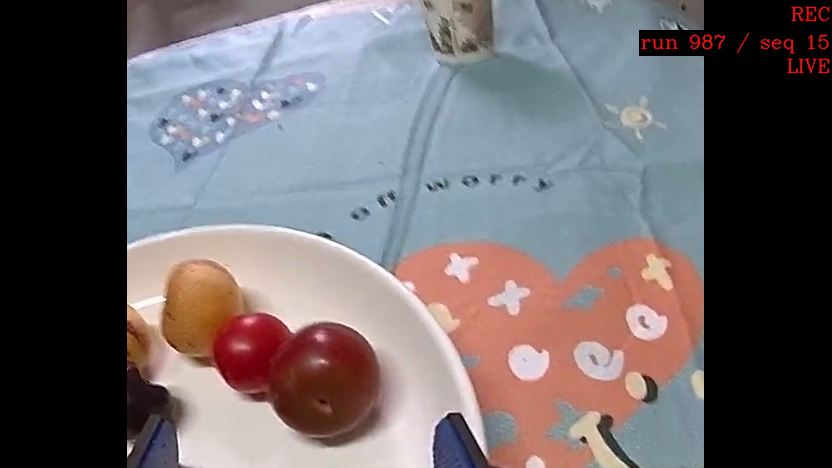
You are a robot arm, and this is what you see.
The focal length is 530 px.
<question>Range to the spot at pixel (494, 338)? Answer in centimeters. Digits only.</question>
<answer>21.8</answer>
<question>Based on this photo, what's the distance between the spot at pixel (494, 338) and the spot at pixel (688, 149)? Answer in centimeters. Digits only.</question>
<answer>18.2</answer>
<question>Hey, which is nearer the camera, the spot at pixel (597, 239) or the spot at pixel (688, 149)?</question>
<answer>spot at pixel (597, 239)</answer>
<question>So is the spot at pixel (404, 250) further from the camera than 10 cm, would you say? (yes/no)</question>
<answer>yes</answer>
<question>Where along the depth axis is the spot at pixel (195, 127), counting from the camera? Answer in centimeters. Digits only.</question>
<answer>42.8</answer>
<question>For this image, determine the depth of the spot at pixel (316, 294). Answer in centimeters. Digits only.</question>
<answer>22.1</answer>
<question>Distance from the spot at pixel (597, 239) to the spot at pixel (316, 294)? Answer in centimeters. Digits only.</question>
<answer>13.8</answer>
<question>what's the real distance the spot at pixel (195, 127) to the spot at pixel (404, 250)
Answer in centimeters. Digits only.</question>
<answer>26.3</answer>
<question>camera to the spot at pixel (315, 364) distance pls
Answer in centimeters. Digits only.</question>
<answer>16.9</answer>
